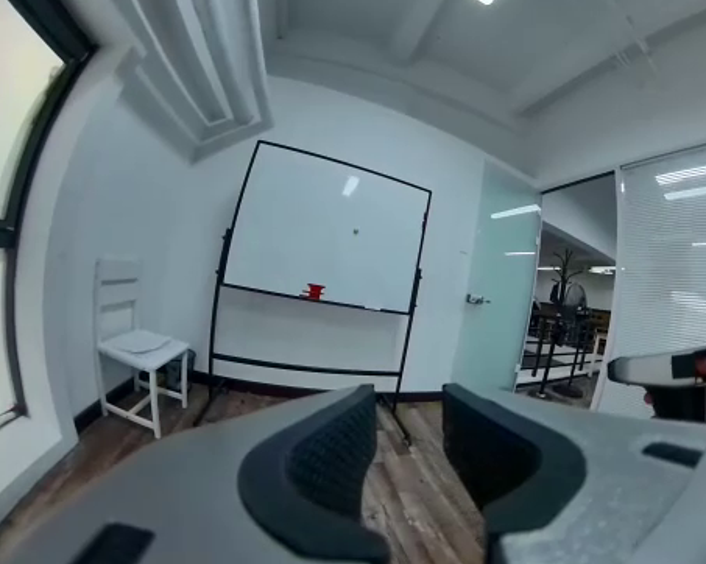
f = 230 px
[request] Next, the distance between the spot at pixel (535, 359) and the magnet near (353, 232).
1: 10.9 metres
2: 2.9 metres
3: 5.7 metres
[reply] 2
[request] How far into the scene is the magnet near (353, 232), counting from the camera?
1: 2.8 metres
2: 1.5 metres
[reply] 2
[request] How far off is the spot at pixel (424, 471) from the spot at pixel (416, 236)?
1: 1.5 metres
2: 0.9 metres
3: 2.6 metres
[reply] 1
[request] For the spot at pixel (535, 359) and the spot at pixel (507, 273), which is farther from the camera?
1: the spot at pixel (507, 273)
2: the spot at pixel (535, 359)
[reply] 2
